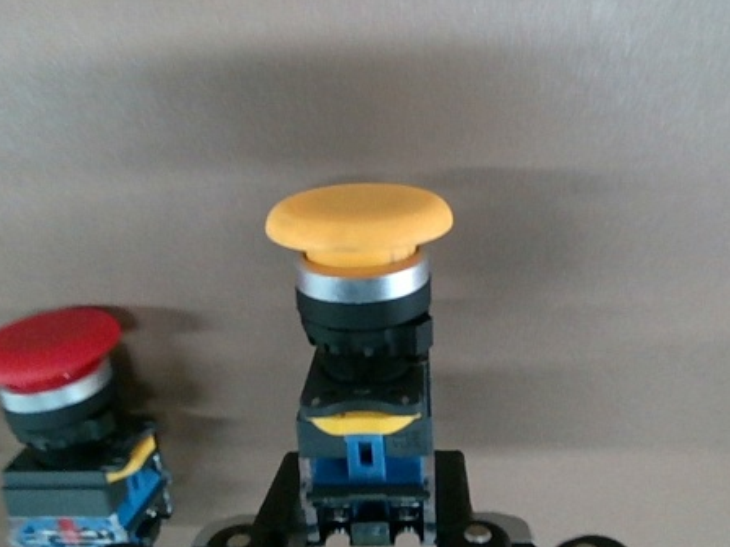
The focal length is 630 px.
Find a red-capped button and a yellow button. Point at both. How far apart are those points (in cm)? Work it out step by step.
Red-capped button: at (46, 350), depth ≈ 17.3 cm
Yellow button: at (347, 225), depth ≈ 13.8 cm
Offset across the image ≈ 9.3 cm
Depth offset = 17.3 − 13.8 = 3.5 cm
Total distance = √(offset across the image² + depth offset²) = √(9.3² + 3.5²) = 9.9 cm
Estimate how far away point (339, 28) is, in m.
0.168
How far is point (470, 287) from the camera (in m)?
0.187
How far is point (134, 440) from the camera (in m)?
0.192
